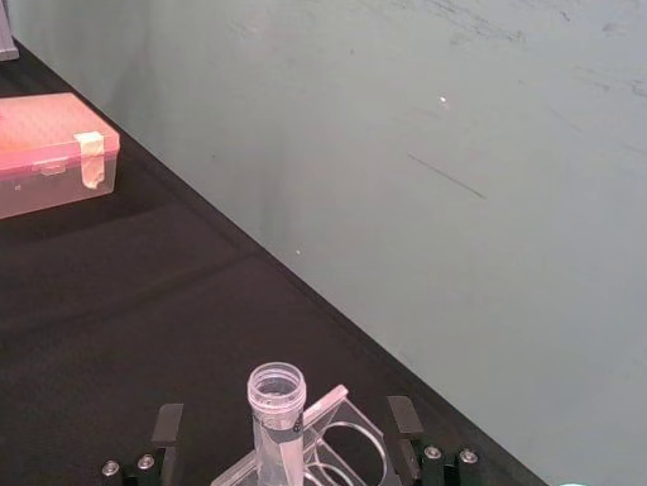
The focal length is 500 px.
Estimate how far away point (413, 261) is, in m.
0.718
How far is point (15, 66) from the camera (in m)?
0.552
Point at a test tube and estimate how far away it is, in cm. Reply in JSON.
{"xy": [278, 392], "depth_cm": 16.2}
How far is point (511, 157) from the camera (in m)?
0.579
